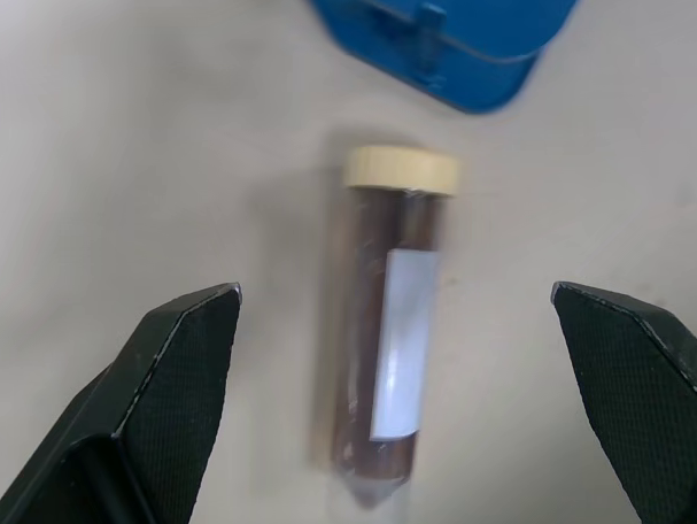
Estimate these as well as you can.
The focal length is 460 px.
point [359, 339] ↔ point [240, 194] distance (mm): 67
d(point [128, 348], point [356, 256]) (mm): 85
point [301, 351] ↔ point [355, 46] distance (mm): 108
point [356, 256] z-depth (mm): 144
